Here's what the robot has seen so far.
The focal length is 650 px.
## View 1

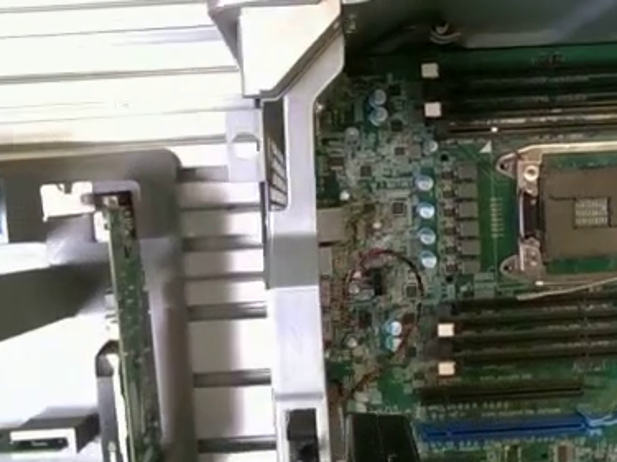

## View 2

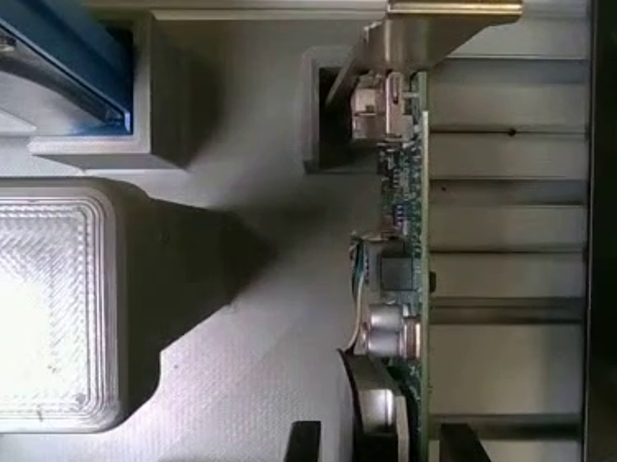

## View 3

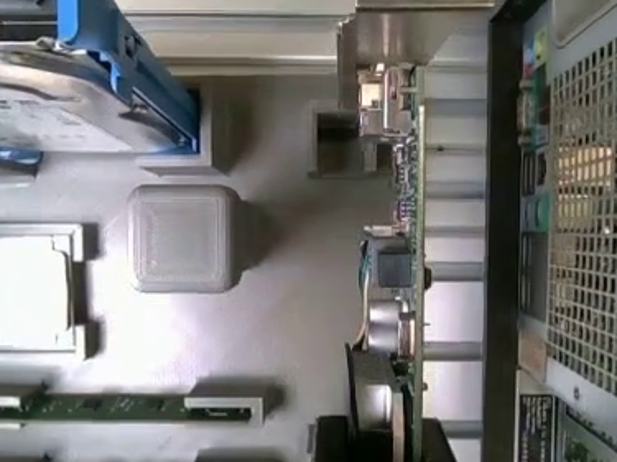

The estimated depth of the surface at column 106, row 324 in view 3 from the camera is 12.6 inches.
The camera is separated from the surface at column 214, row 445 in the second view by 8.3 inches.
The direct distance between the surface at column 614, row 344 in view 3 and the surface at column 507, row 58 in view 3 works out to 6.1 inches.
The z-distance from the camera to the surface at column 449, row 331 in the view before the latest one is 8.4 inches.
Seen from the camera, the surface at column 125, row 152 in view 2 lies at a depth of 6.9 inches.
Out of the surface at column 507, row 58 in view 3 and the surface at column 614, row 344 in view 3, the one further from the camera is the surface at column 507, row 58 in view 3.
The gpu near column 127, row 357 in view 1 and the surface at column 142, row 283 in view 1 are 1.8 inches apart.
